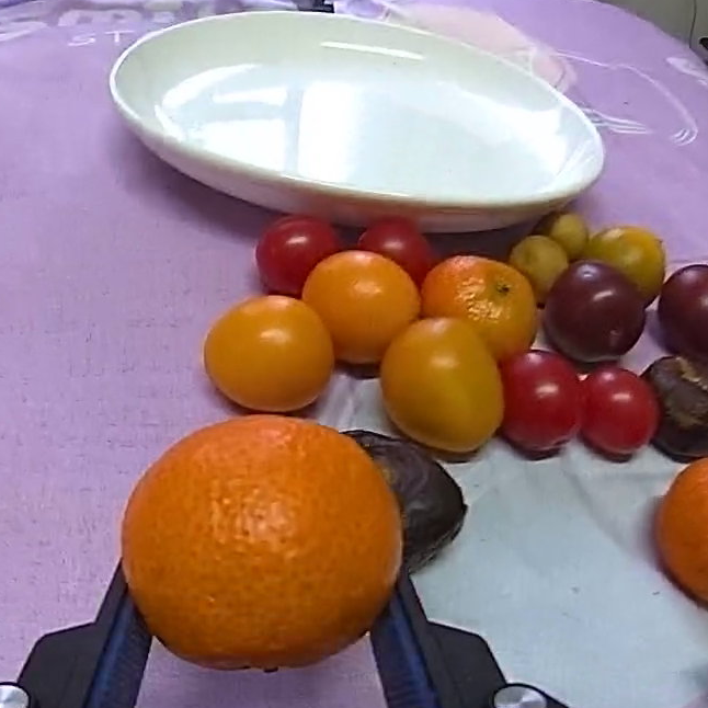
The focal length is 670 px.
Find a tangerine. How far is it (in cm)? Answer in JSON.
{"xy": [265, 532], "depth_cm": 9.1}
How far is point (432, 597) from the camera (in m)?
0.171
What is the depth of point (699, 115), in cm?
41.9
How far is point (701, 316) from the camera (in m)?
0.224
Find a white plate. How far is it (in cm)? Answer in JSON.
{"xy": [296, 111], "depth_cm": 33.8}
